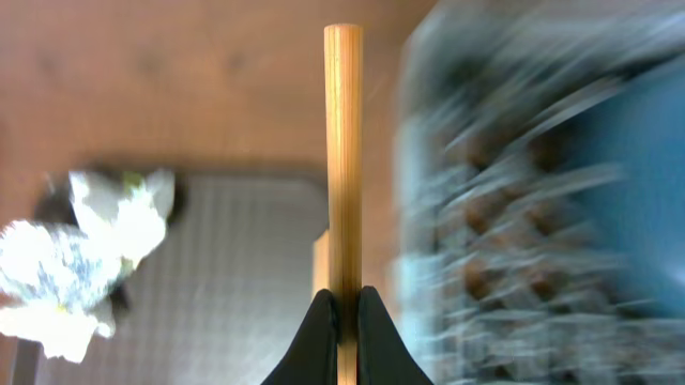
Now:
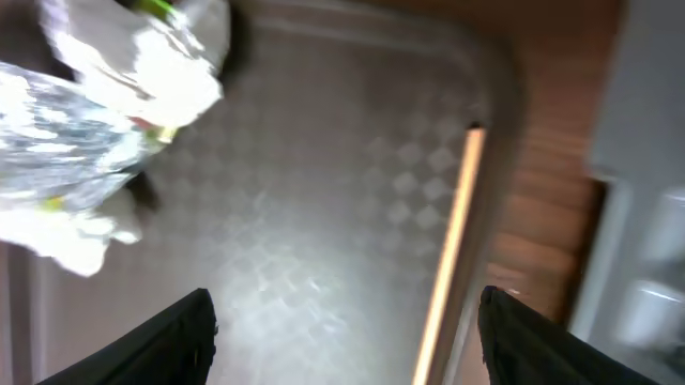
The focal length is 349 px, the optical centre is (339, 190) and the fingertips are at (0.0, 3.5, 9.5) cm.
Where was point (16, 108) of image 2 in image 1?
[46, 255]
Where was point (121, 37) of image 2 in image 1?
[110, 204]
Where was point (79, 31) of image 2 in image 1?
[88, 203]
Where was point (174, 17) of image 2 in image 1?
[142, 186]
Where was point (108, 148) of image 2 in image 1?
[98, 271]
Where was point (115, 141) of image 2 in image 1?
[100, 264]
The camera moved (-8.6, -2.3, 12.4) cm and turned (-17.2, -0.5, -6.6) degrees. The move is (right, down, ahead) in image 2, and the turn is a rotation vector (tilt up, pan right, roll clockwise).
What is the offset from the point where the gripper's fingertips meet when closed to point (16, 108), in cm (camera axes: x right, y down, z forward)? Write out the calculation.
In image 1: (46, 255)
Lens distortion: small
Without the rotation = (46, 255) rotated by (17.2, 0.5, 6.6) degrees = (51, 116)
Parallax in x = 51 − 16 = 35 px
Pixels from centre = 51 − 339 = -288 px
Depth = (focal length × move right − pixels from centre × move ahead) / parallax = (349 × (-8.6) − (-288) × 12.4) / 35 = (-3001.4 − (-3571.2)) / 35 = 569.8 / 35 = 16.3 cm
Right of the camera ≈ -15.3 cm
Down from the camera ≈ -3.9 cm
Offset = (right, down, depth) − fingertips = (-15.3, -3.9, 16.3) − (0.0, 3.5, 9.5) = (-15.3, -7.4, 6.8) cm
Would the fingertips close on that exact spot? no
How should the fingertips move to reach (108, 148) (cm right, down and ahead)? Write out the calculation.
In image 1: (98, 271)
Lens distortion: small, but the parallax is too slight for a reliable depth
Estimated depth ≈ 18.8 cm
Right of the camera ≈ -12.6 cm
Down from the camera ≈ -2.3 cm
Offset = (right, down, depth) − fingertips = (-12.6, -2.3, 18.8) − (0.0, 3.5, 9.5) = (-12.6, -5.8, 9.3) cm
Would the fingertips close on that exact spot? no
